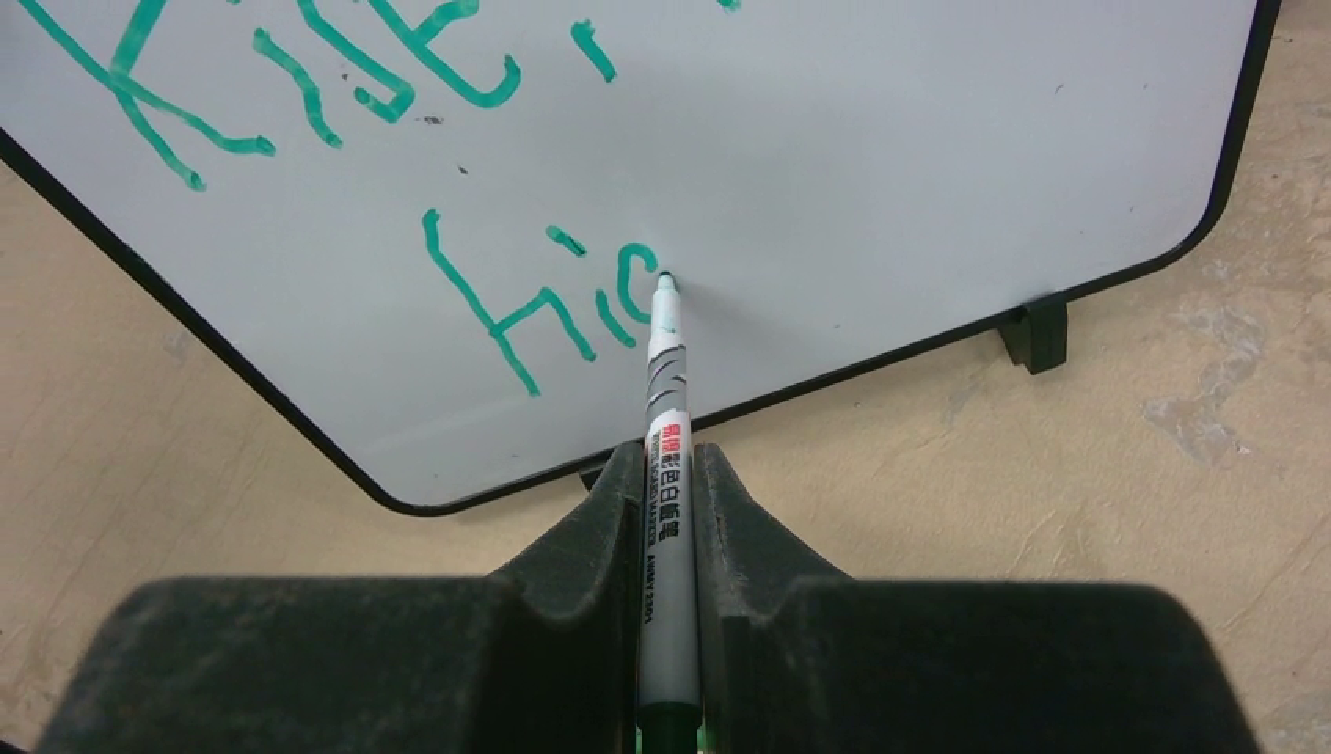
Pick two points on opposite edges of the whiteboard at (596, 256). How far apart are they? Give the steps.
Physical span ≈ 30.5 cm
Endpoints: (113, 256), (1162, 256)
Span in the image = 1162 - 113 = 1049 px
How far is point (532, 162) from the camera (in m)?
0.17
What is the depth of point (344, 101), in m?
0.15
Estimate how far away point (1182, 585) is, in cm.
23.5
